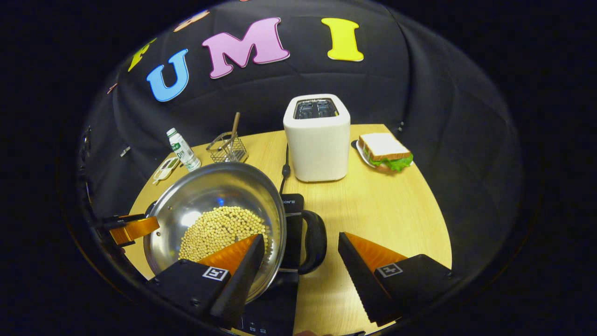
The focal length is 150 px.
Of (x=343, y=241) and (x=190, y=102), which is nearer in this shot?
(x=343, y=241)

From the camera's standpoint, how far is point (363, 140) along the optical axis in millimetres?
373

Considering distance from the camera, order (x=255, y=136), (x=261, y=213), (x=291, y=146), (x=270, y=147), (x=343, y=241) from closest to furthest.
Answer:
(x=343, y=241) → (x=261, y=213) → (x=291, y=146) → (x=270, y=147) → (x=255, y=136)

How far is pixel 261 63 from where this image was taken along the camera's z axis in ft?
1.50

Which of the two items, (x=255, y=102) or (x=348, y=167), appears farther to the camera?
(x=255, y=102)

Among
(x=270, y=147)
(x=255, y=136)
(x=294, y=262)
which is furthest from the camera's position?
(x=255, y=136)

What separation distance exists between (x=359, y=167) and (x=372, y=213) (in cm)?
14.3

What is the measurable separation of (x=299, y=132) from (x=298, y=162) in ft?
0.26

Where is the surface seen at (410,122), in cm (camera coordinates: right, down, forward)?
(62.0, -31.2, 61.5)

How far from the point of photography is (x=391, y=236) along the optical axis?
0.21 metres

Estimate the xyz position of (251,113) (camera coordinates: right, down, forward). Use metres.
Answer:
(-0.231, -0.319, 0.645)

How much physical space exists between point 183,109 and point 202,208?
725 mm

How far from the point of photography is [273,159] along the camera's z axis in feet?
1.44

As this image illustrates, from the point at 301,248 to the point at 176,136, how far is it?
0.54 meters

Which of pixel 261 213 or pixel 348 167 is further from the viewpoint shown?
pixel 348 167

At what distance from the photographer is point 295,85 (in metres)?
0.55

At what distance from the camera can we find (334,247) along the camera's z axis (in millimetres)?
224

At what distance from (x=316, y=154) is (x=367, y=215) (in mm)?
169

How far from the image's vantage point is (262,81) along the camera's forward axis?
0.53 metres

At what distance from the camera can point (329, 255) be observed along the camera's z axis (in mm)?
212

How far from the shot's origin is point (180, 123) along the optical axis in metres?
0.63

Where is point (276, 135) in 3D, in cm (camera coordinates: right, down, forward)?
(-8.5, -15.6, 54.6)

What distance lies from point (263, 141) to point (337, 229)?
429 mm
